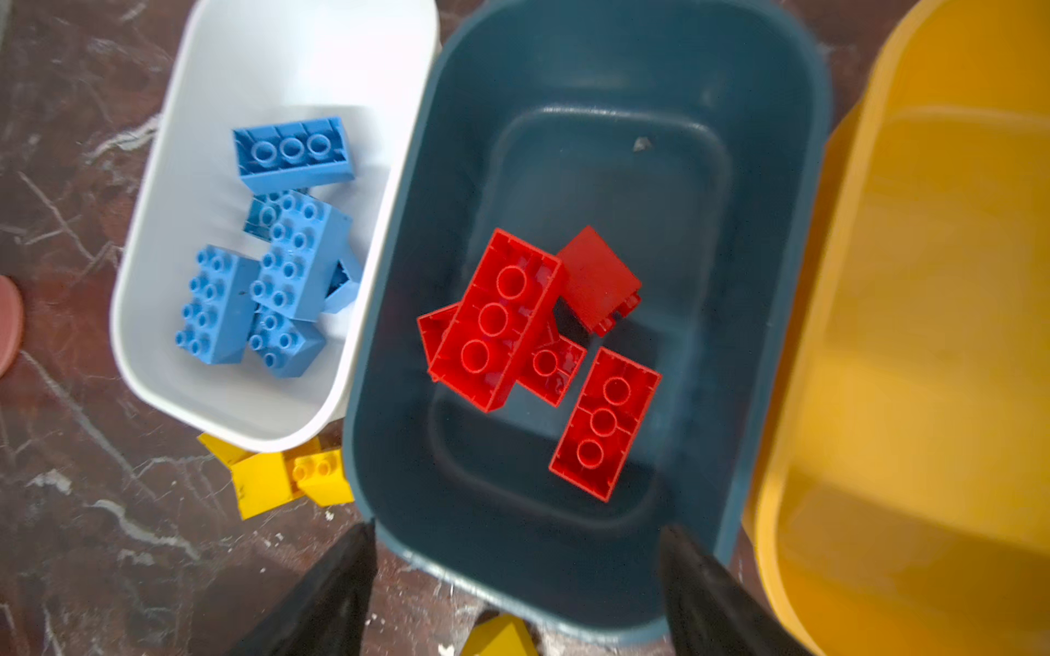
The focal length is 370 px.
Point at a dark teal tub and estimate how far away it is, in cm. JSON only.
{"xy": [636, 119], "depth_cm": 20.6}
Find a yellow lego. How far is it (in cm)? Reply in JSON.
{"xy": [319, 476], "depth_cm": 21.3}
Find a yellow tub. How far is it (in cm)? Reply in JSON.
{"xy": [898, 517], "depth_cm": 16.9}
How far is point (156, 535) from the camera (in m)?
0.277
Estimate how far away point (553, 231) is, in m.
0.217
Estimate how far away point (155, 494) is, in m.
0.281
